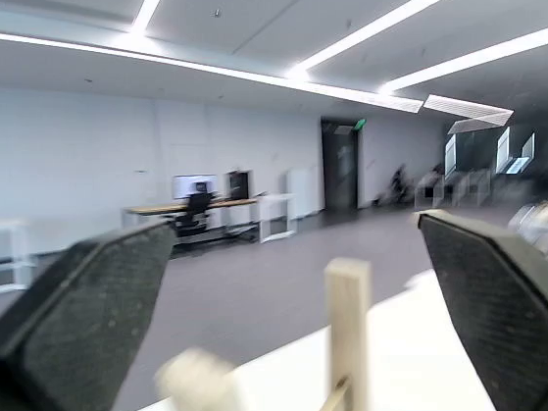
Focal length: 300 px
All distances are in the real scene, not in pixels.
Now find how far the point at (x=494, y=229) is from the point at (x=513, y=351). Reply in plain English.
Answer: Looks like 27mm.
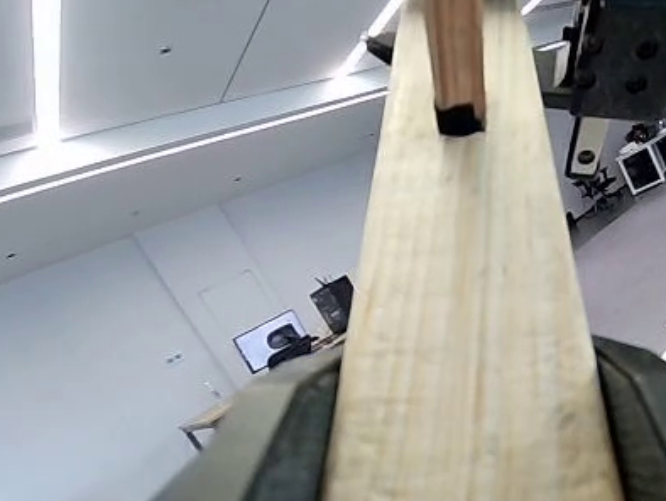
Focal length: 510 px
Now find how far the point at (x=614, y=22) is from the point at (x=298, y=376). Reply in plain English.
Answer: Looks like 146mm.
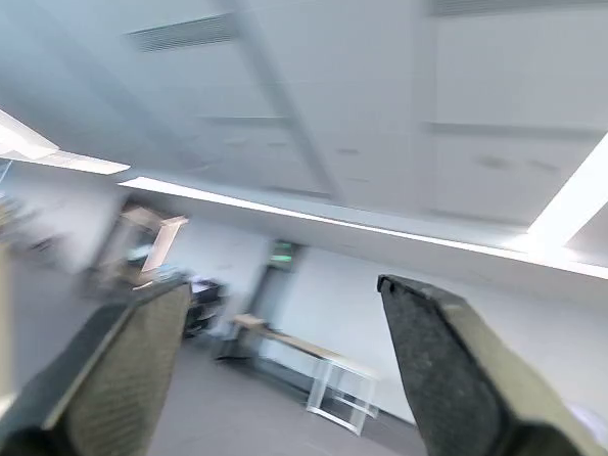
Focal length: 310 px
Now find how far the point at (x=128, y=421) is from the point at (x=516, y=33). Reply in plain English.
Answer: Looks like 1762mm.
